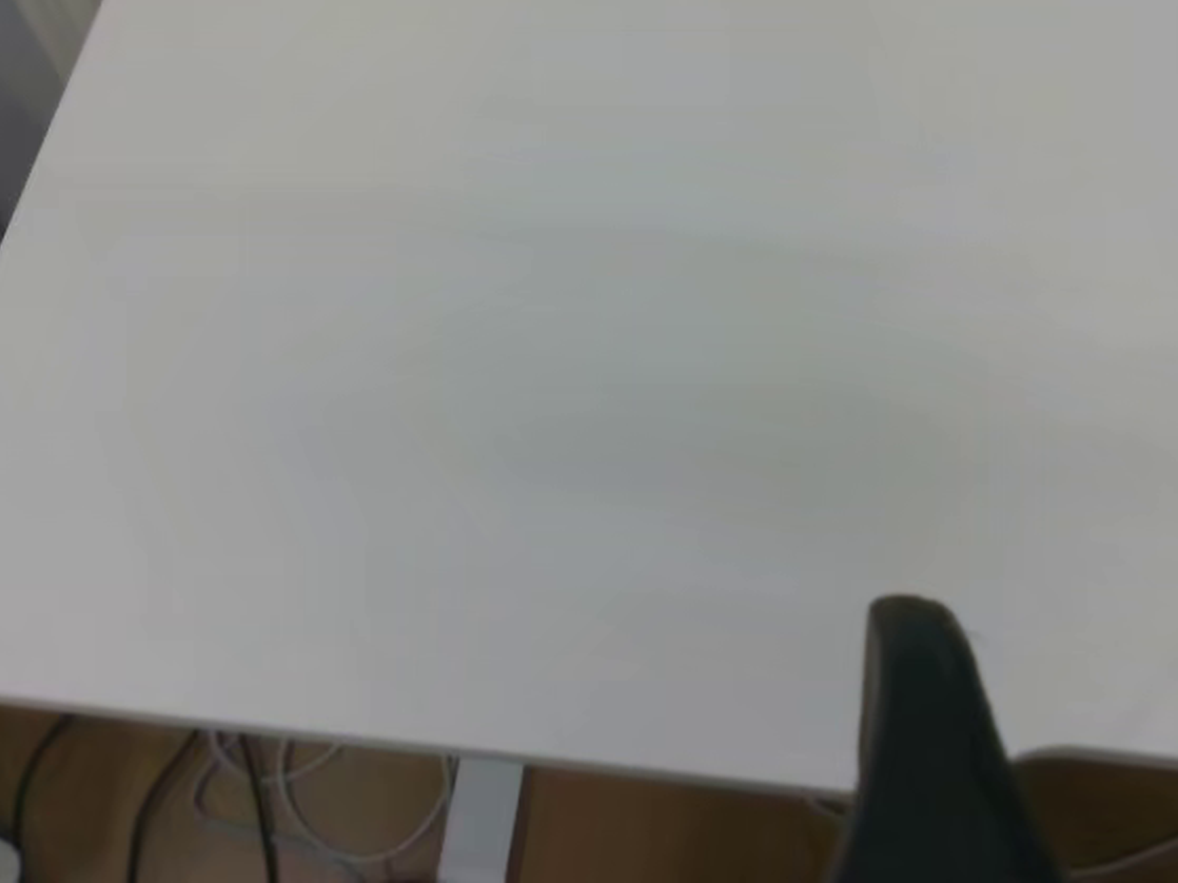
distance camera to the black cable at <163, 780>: 149 cm
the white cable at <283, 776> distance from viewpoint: 149 cm
